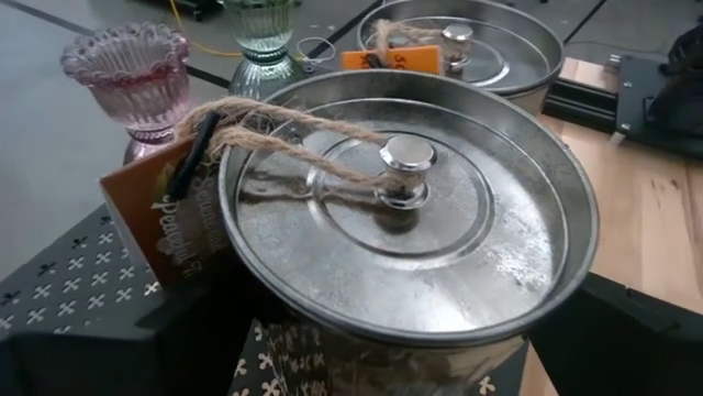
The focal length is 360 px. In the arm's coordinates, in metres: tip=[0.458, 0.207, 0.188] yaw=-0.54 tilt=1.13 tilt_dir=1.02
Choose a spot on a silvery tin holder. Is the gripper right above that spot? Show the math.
Silvery tin holder: at (406, 209)
Where the gripper would land: (387, 263)
Error right in the picture: about 0.002 m
Error up in the picture: about -0.002 m
Picture right, in the arm's axes = (cos(yaw), sin(yaw)) = (cos(-0.54), sin(-0.54)) = (0.858, -0.514)
Picture up, in the arm's axes = (-sin(yaw), cos(yaw)) = (0.514, 0.858)
Move = error right * picture right + error up * picture up = 0.002 * (0.858, -0.514) + (-0.002) * (0.514, 0.858) = (0.001, -0.003) m
Target = tip + move = (0.458, 0.207) + (0.001, -0.003) = (0.459, 0.204) m
Length of the move = sqrt(0.001^2 + (-0.003)^2) = 0.003 m
Lined up (within 0.02 m)? 0.003 < 0.02, so yes
